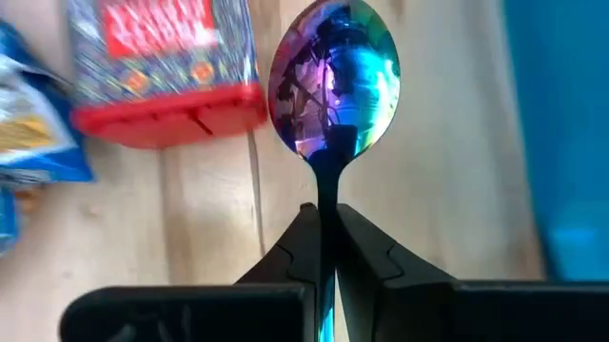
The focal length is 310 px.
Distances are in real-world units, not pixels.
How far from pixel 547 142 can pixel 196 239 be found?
7.04 inches

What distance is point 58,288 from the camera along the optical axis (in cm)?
13.8

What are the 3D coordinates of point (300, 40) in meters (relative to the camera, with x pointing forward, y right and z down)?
(0.095, -0.001, -0.040)

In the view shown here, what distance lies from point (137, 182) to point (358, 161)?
0.344 feet

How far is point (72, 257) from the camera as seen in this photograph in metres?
0.140

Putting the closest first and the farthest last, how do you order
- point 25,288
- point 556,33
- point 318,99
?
point 318,99
point 25,288
point 556,33

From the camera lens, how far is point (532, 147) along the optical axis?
0.504 feet

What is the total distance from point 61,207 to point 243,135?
8.9cm

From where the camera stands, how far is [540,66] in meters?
0.160

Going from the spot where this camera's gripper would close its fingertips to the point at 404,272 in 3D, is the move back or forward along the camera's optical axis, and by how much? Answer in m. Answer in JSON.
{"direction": "back", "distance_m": 0.045}

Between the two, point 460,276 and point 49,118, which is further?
point 460,276

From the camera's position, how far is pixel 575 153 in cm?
15.8

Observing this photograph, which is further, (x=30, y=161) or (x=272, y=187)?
(x=272, y=187)

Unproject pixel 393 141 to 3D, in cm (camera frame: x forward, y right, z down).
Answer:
(15.4, 4.5, -1.4)

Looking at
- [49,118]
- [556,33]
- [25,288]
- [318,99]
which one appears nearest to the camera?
[318,99]

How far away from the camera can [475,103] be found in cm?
15.8

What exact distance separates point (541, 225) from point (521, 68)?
0.261ft

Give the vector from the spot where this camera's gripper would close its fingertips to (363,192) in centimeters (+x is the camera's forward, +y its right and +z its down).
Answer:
(4.1, 1.9, -0.8)

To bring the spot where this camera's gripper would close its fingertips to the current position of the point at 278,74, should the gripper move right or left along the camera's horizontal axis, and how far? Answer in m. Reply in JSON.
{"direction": "left", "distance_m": 0.018}

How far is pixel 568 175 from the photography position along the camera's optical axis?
0.155m

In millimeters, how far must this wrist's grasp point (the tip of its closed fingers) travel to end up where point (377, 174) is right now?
52

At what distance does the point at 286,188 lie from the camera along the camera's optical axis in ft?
0.487

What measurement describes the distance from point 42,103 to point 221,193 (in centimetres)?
7.6

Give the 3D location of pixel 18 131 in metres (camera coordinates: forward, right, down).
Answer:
(0.110, -0.101, -0.014)

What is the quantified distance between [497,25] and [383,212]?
11.7 centimetres

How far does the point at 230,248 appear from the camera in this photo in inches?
5.69
